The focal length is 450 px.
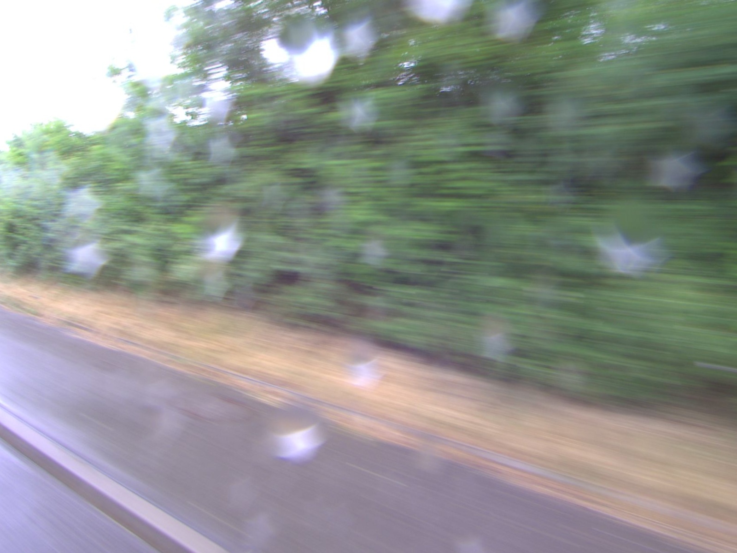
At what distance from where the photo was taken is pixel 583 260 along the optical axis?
177 inches

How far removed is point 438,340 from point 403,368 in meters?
0.52

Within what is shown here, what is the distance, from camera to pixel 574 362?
4.40m

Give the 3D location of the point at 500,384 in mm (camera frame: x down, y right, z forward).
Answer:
(1081, 1371, 4752)

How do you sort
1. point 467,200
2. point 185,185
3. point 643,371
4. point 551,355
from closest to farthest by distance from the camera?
point 643,371
point 551,355
point 467,200
point 185,185

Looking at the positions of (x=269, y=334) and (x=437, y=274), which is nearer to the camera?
(x=437, y=274)

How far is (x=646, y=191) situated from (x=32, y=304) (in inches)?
418

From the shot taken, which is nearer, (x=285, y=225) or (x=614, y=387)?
(x=614, y=387)

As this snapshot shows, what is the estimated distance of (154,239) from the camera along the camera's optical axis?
7790 millimetres

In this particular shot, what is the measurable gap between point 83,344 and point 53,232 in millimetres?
4563

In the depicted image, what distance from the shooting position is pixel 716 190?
163 inches

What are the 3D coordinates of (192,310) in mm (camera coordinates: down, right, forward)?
(549, -2907, 7431)

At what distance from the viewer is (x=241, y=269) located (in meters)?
6.86

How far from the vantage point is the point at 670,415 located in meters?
4.03

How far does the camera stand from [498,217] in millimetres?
5492

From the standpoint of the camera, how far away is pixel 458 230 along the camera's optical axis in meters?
5.32

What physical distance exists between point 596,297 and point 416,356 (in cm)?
200

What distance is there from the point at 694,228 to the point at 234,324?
18.4 ft

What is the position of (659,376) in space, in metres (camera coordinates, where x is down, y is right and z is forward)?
(0.85, 2.57, 4.07)

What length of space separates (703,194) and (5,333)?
914 centimetres

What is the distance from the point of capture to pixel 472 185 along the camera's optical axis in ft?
16.7

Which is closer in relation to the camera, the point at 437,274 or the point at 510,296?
the point at 510,296

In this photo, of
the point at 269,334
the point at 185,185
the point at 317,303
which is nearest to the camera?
the point at 317,303
